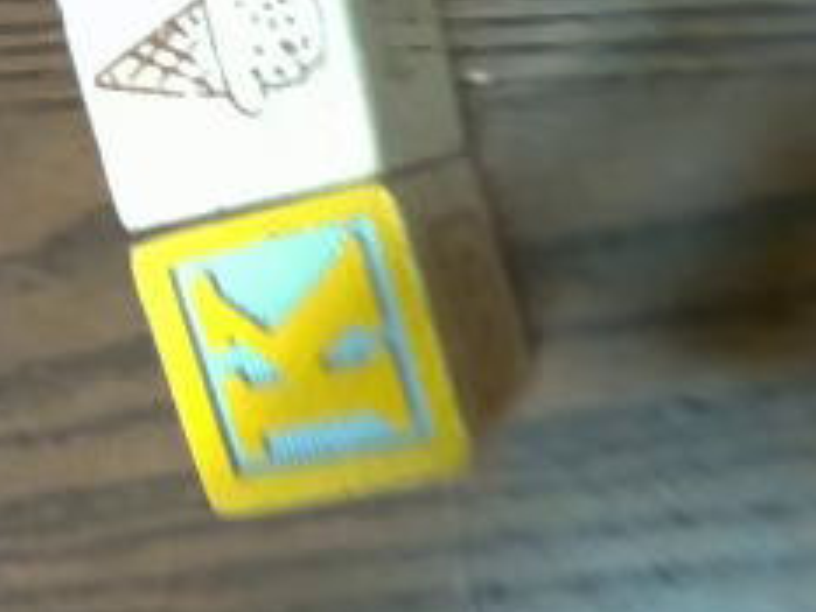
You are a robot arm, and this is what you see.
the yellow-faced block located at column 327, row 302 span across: 3.9cm
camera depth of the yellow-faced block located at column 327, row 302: 11.5cm
